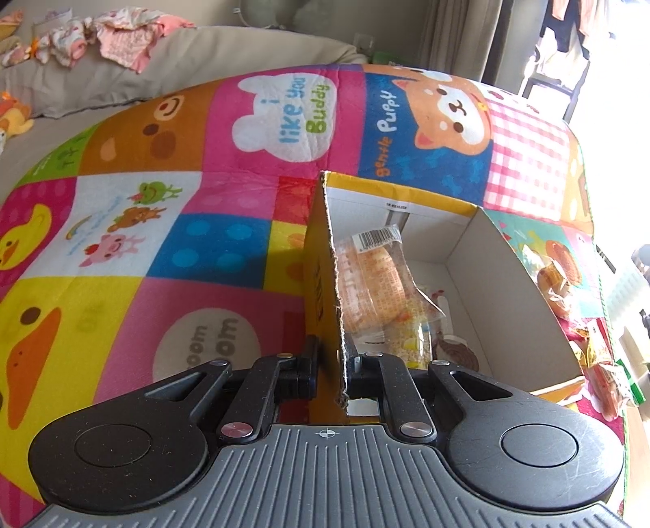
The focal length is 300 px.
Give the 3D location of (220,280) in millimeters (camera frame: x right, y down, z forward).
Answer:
(-85, 9, 227)

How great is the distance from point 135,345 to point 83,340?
1.75 inches

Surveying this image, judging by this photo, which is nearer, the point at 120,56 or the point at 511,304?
the point at 511,304

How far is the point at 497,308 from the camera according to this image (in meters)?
0.216

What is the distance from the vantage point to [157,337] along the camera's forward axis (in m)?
0.177

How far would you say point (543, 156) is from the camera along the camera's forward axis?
405 mm

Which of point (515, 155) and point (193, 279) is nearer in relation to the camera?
point (193, 279)

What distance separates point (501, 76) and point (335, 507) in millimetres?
952

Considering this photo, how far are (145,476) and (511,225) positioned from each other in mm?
498

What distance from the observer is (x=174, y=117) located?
0.326 metres

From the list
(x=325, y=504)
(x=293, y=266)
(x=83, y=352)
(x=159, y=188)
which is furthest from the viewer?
(x=159, y=188)

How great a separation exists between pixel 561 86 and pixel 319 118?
2582 mm

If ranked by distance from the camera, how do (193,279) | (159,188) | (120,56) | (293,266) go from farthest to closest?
(120,56), (159,188), (293,266), (193,279)

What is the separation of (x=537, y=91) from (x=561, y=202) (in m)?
2.754

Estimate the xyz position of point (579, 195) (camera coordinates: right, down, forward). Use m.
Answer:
(0.489, -0.144, 0.438)

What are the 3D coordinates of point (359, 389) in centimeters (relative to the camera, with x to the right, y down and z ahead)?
(0.9, 3.9, 9.3)

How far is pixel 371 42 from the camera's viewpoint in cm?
92.3

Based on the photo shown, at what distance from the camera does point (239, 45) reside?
0.735 meters

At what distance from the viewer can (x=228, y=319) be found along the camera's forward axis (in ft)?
0.666

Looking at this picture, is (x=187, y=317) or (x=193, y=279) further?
(x=193, y=279)

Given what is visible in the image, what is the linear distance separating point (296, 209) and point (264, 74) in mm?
225

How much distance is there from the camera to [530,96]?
2.189m

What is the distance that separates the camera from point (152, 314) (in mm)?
189
